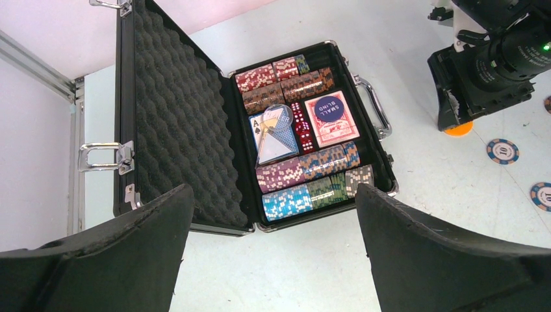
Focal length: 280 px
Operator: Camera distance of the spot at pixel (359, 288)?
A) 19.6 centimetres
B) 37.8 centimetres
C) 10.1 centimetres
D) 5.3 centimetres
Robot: B)
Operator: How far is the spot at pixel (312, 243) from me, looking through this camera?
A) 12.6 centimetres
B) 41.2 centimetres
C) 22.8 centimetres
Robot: B)
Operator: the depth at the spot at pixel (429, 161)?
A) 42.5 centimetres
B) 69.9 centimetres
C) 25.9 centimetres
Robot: A)
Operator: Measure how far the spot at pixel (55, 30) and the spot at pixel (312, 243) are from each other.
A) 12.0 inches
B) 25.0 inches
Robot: B)
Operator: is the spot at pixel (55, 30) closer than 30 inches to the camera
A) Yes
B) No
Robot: A)
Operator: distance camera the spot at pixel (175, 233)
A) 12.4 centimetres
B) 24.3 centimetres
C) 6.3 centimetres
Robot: A)
